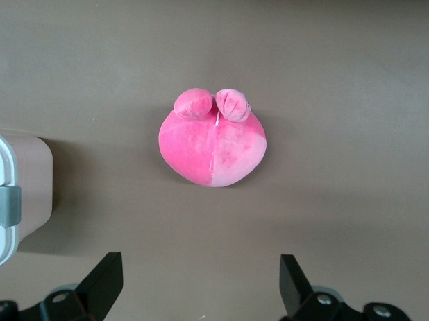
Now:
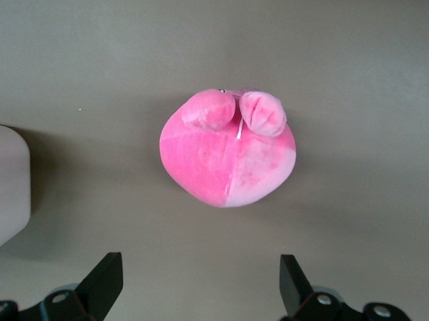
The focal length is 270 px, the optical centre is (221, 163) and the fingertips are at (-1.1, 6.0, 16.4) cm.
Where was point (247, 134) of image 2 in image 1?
[223, 121]
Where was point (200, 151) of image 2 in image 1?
[190, 137]
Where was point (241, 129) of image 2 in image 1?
[219, 118]
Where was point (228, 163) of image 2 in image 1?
[211, 144]
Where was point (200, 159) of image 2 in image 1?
[190, 144]
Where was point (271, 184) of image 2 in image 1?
[247, 163]
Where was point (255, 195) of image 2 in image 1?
[235, 174]
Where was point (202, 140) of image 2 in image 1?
[190, 129]
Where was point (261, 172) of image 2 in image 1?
[237, 152]
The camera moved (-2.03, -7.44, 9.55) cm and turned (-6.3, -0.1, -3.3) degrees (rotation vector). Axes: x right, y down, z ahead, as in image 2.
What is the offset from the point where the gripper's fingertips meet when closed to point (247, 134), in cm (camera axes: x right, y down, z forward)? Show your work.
In image 1: (223, 121)
Lens distortion: small
Corrected for the turn = (223, 121) rotated by (6.3, 0.1, 3.3) degrees = (227, 90)
Parallax in y = 90 - 134 = -44 px
Pixels from centre = 90 - 163 = -73 px
Depth = (focal length * move down - pixels from centre * move ahead) / parallax = (270 * (-7.44) - (-73) * 9.55) / (-44) = (-2008.8 - (-697.15)) / (-44) = -1311.65 / (-44) = 29.8 cm
Right of the camera = (x - centre x) * depth / focal length = (247 - 221) * 29.8 / 270 = 2.9 cm
Down from the camera = (y - centre y) * depth / focal length = (134 - 163) * 29.8 / 270 = -3.2 cm
Offset = (right, down, depth) - fingertips = (2.9, -3.2, 29.8) - (-1.1, 6.0, 16.4) = (4.0, -9.2, 13.4) cm
If I closed now, would that point be between the fingertips? no
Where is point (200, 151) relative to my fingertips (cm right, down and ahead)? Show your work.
In image 1: (190, 137)
Lens distortion: small
Corrected for the turn = (190, 137) rotated by (6.3, 0.1, 3.3) degrees = (192, 105)
Parallax in y = 105 - 151 = -46 px
Pixels from centre = 105 - 163 = -58 px
Depth = (focal length * move down - pixels from centre * move ahead) / parallax = (270 * (-7.44) - (-58) * 9.55) / (-46) = (-2008.8 - (-553.9)) / (-46) = -1454.9 / (-46) = 31.6 cm
Right of the camera = (x - centre x) * depth / focal length = (200 - 221) * 31.6 / 270 = -2.5 cm
Down from the camera = (y - centre y) * depth / focal length = (151 - 163) * 31.6 / 270 = -1.4 cm
Offset = (right, down, depth) - fingertips = (-2.5, -1.4, 31.6) - (-1.1, 6.0, 16.4) = (-1.4, -7.4, 15.2) cm
If I closed now, would that point be between the fingertips? no
